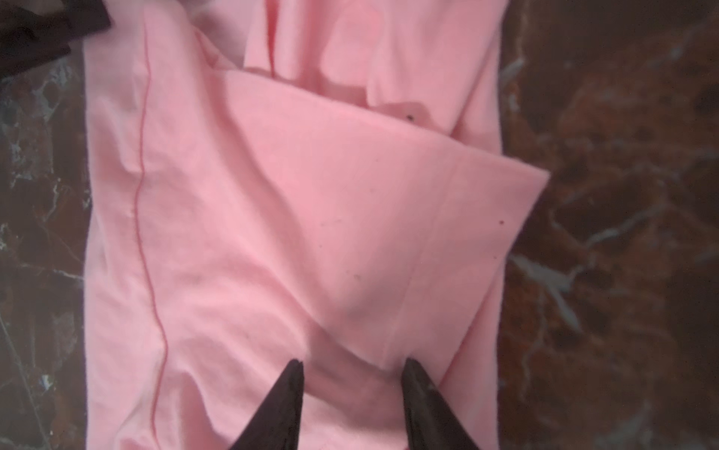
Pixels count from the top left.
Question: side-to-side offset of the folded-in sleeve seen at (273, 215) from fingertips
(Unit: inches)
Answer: 1.2 to the left

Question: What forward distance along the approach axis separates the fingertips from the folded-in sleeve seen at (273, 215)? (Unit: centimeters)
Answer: 3.3

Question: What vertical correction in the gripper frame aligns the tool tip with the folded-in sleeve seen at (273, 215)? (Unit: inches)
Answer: 1.8 up

